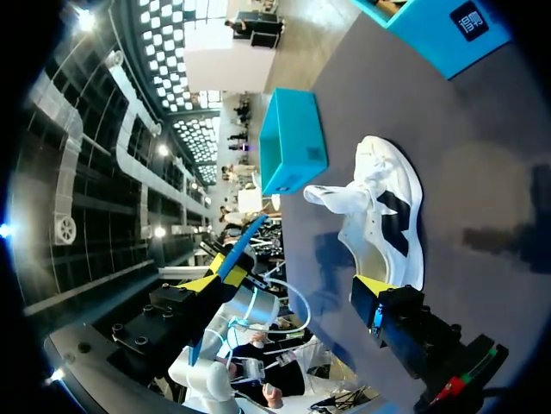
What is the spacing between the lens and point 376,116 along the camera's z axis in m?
0.304

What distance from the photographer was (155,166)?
5349 mm

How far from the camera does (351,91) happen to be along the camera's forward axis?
0.360 meters

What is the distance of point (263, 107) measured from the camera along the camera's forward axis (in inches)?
197.22

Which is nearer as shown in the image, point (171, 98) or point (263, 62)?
point (263, 62)

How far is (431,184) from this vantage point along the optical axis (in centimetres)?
21.1

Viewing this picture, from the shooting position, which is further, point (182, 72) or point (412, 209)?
point (182, 72)

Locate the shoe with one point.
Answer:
[383, 216]

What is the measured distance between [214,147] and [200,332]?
7.841m

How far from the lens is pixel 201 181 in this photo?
23.286ft

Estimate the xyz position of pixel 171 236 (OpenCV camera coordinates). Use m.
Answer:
(-4.814, 1.022, 6.365)

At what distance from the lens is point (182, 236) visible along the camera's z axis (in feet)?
21.797

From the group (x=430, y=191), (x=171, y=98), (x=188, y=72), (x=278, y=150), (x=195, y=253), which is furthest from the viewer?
(x=195, y=253)

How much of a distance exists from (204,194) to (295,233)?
7.165 metres

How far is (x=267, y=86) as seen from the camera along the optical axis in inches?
185.64

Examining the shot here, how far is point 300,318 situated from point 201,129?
7549 mm

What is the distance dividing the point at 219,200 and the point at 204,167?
5.504 feet

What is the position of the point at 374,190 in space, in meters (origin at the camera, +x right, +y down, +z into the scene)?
(0.126, -0.032, 0.243)
